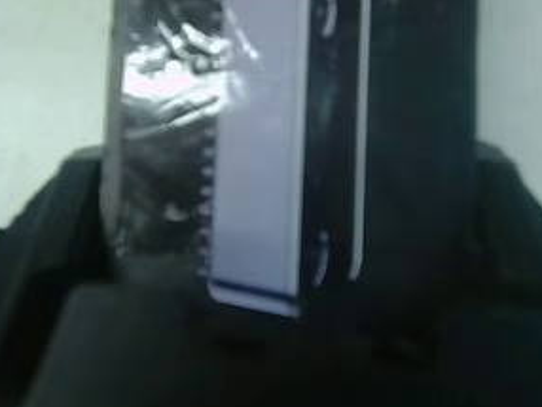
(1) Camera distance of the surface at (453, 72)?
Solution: 85 mm
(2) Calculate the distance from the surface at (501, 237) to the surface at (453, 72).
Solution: 26 mm
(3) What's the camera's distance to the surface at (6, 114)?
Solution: 122 mm
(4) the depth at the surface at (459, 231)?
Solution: 83 mm
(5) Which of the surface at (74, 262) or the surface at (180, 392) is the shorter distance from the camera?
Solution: the surface at (180, 392)
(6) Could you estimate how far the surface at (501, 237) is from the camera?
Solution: 81 mm
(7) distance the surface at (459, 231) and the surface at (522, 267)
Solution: 10 mm
